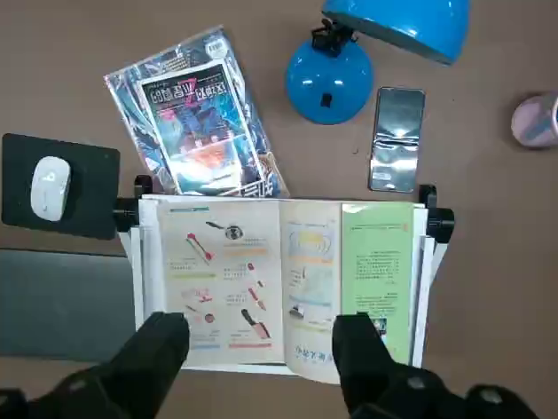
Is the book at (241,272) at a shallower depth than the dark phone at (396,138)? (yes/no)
yes
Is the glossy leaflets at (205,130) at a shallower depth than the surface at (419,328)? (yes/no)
no
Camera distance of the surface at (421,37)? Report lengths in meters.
0.22 meters
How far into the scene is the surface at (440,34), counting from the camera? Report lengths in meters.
0.22 meters
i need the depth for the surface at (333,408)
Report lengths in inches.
25 inches
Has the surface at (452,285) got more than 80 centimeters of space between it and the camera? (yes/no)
no
